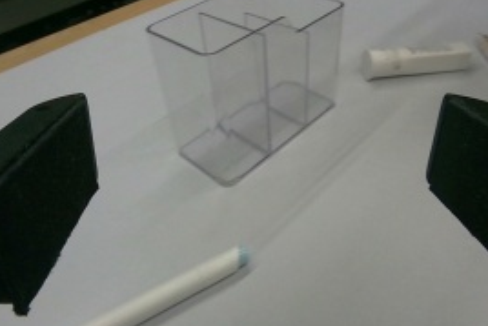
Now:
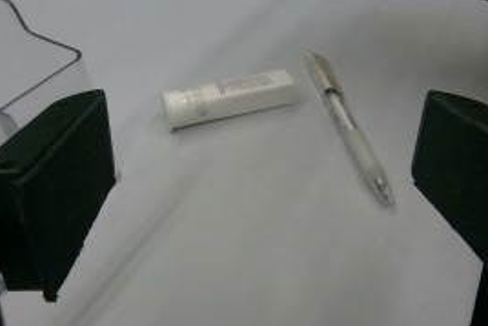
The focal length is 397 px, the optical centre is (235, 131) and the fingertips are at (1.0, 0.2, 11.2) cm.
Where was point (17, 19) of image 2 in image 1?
out of view
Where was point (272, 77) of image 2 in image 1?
[452, 46]
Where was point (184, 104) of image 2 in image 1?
[384, 59]
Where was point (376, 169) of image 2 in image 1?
out of view
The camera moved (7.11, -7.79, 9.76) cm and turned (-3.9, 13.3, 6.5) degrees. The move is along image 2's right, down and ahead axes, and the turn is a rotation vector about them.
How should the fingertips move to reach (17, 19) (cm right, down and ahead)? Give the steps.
In image 1: out of view, so can't triangulate
Depth by eye ~ 19.4 cm
Right of the camera = (x - centre x) * depth / focal length = (17 - 235) * 19.4 / 397 = -10.7 cm
Down from the camera = (y - centre y) * depth / focal length = (19 - 131) * 19.4 / 397 = -5.5 cm
Offset = (right, down, depth) - fingertips = (-10.7, -5.5, 19.4) - (1.0, 0.2, 11.2) = (-11.7, -5.7, 8.2) cm
Would closing now pinch that exact spot? no
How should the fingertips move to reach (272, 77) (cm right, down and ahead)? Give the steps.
In image 1: (452, 46)
Lens distortion: small
Corrected for the turn = (452, 46) rotated by (3.9, -13.3, -6.5) degrees = (336, 9)
Parallax in y = 9 - 77 = -68 px
Pixels from centre = 9 - 131 = -122 px
Depth = (focal length * move down - pixels from centre * move ahead) / parallax = (397 * (-7.79) - (-122) * 9.76) / (-68) = (-3092.63 - (-1190.72)) / (-68) = -1901.91 / (-68) = 28.0 cm
Right of the camera = (x - centre x) * depth / focal length = (272 - 235) * 28.0 / 397 = 2.6 cm
Down from the camera = (y - centre y) * depth / focal length = (77 - 131) * 28.0 / 397 = -3.8 cm
Offset = (right, down, depth) - fingertips = (2.6, -3.8, 28.0) - (1.0, 0.2, 11.2) = (1.6, -4.0, 16.8) cm
Would closing now pinch that exact spot? no
